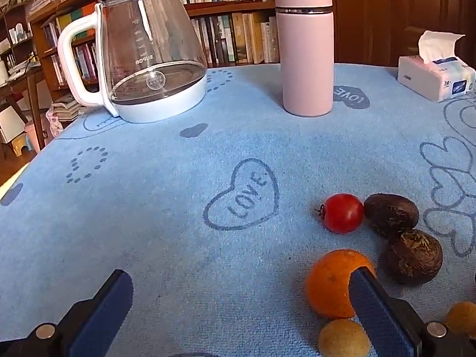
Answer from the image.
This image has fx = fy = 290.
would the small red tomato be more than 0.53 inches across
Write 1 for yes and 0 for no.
1
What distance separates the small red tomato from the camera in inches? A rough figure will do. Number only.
7
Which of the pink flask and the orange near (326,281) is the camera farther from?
pink flask
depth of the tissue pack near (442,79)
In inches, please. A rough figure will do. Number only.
12
